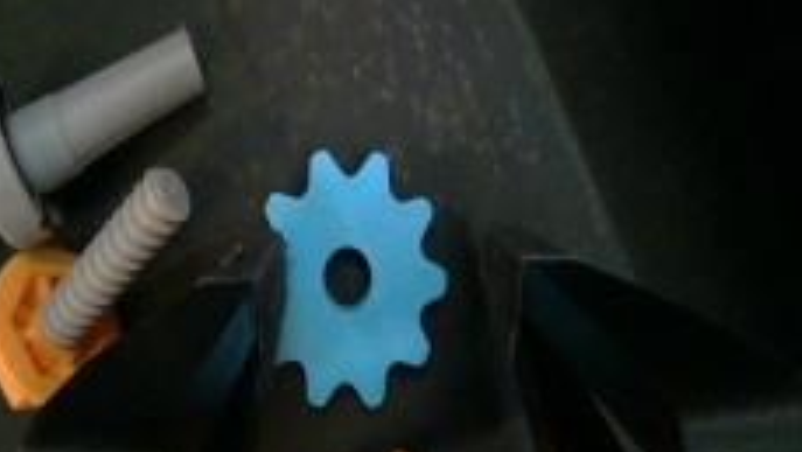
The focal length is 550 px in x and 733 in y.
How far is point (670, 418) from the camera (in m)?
0.07
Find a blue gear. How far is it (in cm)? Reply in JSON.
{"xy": [334, 345], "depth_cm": 14.5}
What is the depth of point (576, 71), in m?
0.15
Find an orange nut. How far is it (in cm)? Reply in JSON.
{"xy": [22, 359], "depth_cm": 12.4}
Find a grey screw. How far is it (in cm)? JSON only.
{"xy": [155, 208], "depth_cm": 11.4}
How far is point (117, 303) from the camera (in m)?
0.15
